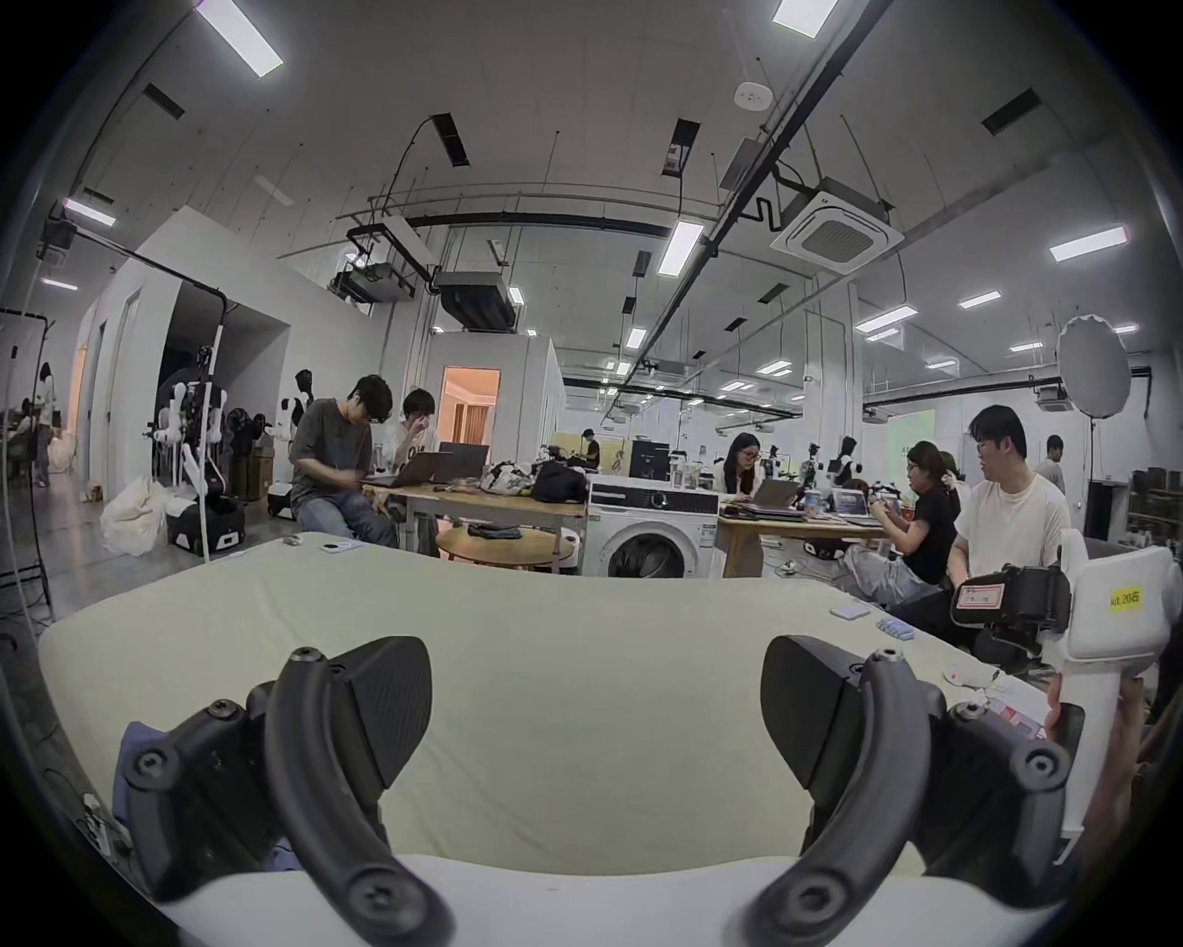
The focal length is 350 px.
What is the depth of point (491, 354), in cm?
609.1
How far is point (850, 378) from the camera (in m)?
5.412
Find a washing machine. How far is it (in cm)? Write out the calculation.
Pixel: (647, 528)
Opposite edges: (587, 524), (715, 533)
Size in the image = √((715 − 587)² + (533 − 524)²) = 128 px
Real size ≈ 57.3 cm
Depth = focal length × real size / size in the image = 350 × 57.3 / 128 = 156.7 cm
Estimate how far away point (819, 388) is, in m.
5.647
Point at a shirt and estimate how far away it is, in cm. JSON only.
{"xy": [326, 439], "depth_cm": 143.8}
